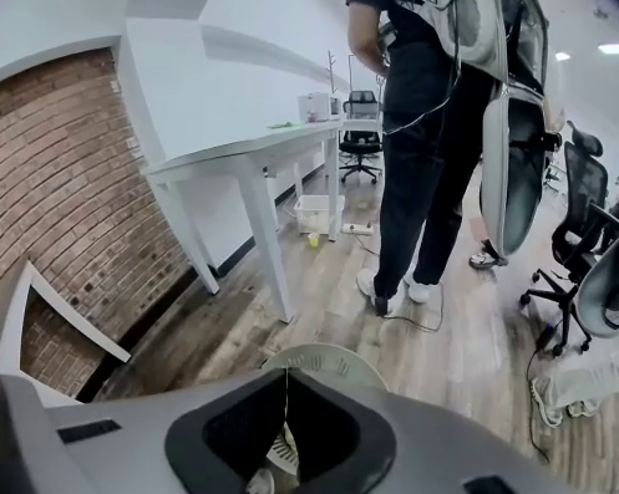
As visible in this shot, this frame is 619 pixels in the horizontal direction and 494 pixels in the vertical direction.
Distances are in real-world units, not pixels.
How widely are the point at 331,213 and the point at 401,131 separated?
758mm

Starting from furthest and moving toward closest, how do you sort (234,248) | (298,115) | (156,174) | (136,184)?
(298,115) → (234,248) → (136,184) → (156,174)

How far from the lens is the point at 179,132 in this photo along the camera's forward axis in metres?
0.687

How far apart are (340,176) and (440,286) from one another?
191.9 centimetres

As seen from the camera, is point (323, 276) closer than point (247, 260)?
Yes

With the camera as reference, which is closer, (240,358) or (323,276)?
(240,358)

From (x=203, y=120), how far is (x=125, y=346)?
1262 millimetres

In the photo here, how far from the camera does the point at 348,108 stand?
2231mm

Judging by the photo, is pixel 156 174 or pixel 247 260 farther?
pixel 247 260

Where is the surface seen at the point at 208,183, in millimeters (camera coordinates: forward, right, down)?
(882, -507, -342)

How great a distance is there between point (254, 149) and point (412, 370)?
885 mm

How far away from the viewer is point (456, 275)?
0.983 meters

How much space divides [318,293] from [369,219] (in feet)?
2.828

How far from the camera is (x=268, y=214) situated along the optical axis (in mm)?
503

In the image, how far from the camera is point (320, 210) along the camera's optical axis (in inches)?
50.10

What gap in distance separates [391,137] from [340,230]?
0.924 meters

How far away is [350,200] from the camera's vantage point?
1835mm

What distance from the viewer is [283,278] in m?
0.671

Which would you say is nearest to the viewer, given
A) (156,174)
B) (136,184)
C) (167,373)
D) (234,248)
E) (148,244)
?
(156,174)

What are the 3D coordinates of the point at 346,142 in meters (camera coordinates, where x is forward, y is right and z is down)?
(2.165, 0.458, -1.249)

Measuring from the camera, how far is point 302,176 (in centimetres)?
230.1

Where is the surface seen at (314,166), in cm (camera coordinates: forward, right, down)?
(257.1, 8.2, -112.0)

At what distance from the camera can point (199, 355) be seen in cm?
68.7
